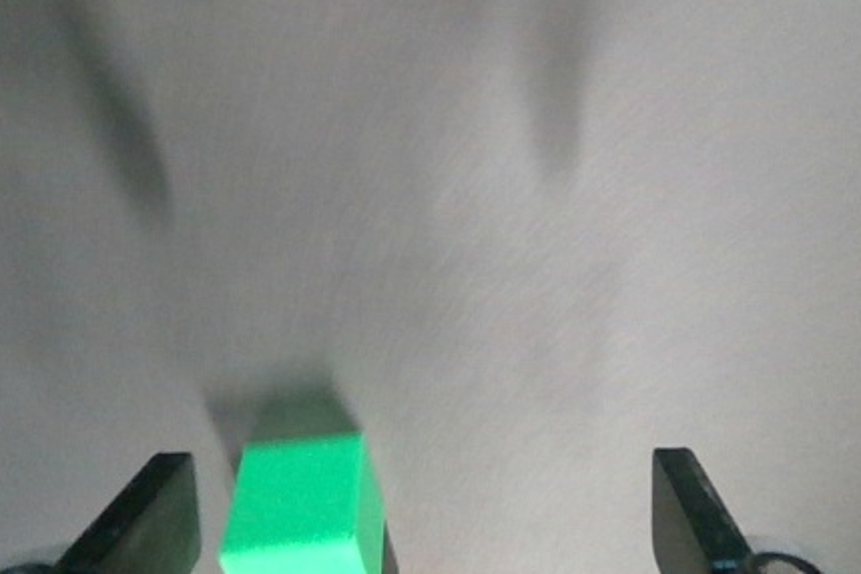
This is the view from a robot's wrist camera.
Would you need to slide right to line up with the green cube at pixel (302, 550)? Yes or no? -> No
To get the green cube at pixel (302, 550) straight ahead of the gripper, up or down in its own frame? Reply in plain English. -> To aim directly at the green cube at pixel (302, 550), the end effector must shift, in its own frame, down.
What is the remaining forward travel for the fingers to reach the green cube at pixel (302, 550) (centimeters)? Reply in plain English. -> Along where the gripper points, the separation between its tips and the green cube at pixel (302, 550) is 2.0 cm.
